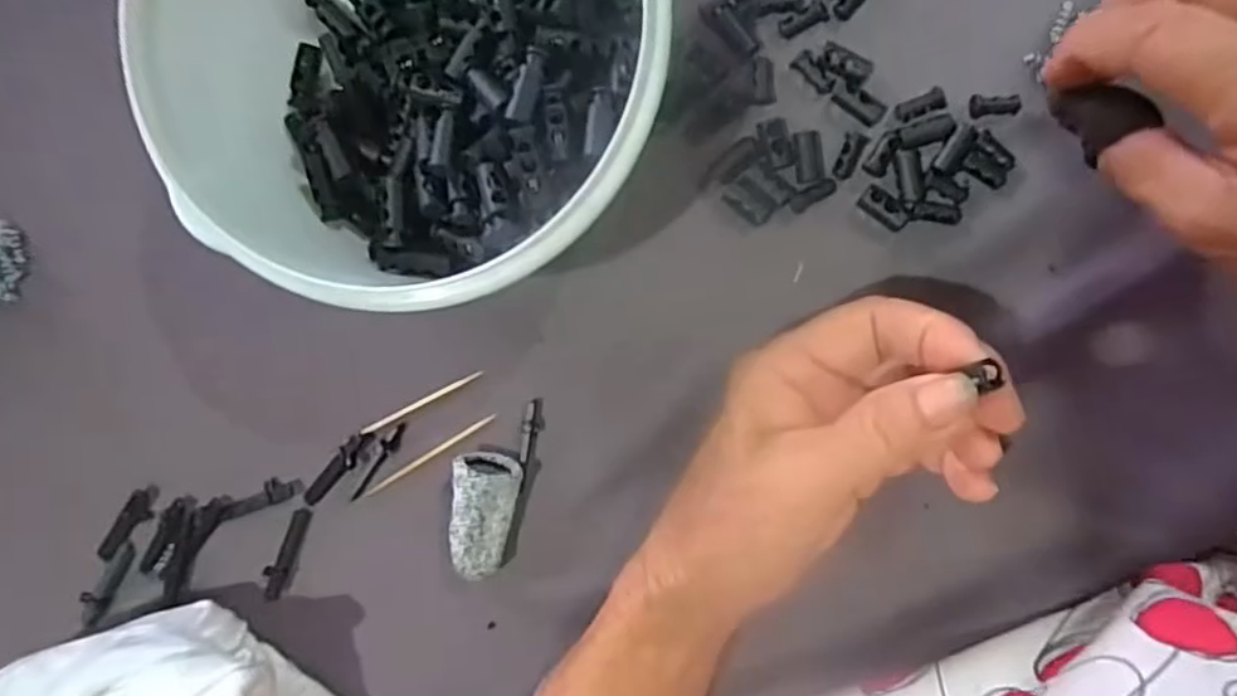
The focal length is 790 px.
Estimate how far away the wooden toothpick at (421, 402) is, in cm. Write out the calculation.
Edge pixels: (362, 434), (482, 373)
Physical size ≈ 5.3 cm
Size in the image = sqrt((482 - 362)^2 + (434 - 373)^2) = 135 px
Distance = focal length * physical size / size in the image = 790 * 5.3 / 135 = 31.0 cm
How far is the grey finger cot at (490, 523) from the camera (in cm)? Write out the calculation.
Edge pixels: (488, 450), (481, 579)
Physical size ≈ 4.9 cm
Size in the image = sqrt((488 - 481)^2 + (579 - 450)^2) = 129 px
Distance = focal length * physical size / size in the image = 790 * 4.9 / 129 = 30.0 cm
